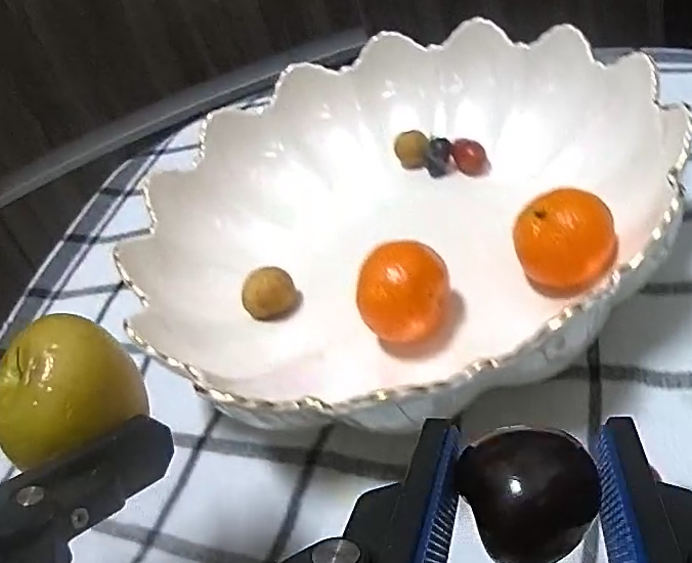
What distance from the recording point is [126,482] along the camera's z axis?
15.3 cm

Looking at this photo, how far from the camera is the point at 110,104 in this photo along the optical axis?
765 millimetres

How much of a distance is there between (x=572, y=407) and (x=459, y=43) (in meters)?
0.246

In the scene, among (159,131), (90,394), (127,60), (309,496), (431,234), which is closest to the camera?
(90,394)

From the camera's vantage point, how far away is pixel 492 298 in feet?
0.936

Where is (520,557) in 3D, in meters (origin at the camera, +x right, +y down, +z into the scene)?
(0.030, 0.052, 0.106)

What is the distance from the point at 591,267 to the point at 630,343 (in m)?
0.037

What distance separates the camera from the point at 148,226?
443 mm

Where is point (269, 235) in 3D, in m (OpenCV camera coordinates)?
(-0.046, -0.026, 0.371)

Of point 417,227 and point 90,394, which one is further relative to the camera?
point 417,227

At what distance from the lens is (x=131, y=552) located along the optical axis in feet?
0.840

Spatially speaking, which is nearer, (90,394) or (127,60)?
(90,394)

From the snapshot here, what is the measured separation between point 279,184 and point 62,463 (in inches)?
10.76

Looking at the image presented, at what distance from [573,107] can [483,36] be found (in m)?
0.081

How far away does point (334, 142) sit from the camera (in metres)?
0.400

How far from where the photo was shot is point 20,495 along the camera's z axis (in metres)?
0.120

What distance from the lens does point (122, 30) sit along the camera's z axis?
0.704 m

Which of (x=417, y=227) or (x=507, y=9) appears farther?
(x=507, y=9)

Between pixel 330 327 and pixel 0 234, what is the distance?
2.478 ft

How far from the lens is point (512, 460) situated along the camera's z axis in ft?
0.351

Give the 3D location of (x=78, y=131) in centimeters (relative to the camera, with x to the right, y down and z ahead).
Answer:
(-37.0, -19.0, 77.9)

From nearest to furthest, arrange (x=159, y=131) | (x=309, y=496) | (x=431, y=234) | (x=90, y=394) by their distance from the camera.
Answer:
(x=90, y=394) < (x=309, y=496) < (x=431, y=234) < (x=159, y=131)

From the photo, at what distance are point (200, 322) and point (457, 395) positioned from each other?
151 mm
